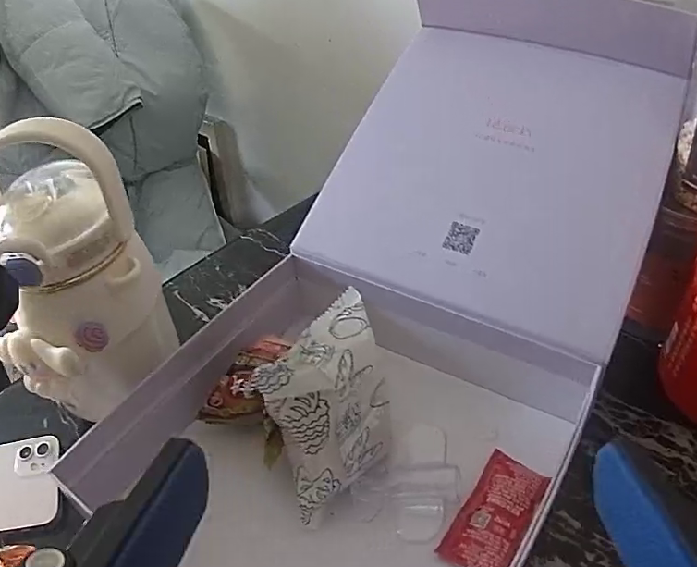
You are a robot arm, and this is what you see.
Is the surface at (298, 162) more in the foreground than the surface at (95, 211)?
Answer: no
Which object lies further away from the lens, the surface at (331, 455) or the surface at (434, 336)?
Answer: the surface at (434, 336)
Estimate the camera's range to the surface at (29, 335).
Answer: 29.1 centimeters
How far back from the lens is the surface at (446, 471)?
Answer: 31.9 centimeters
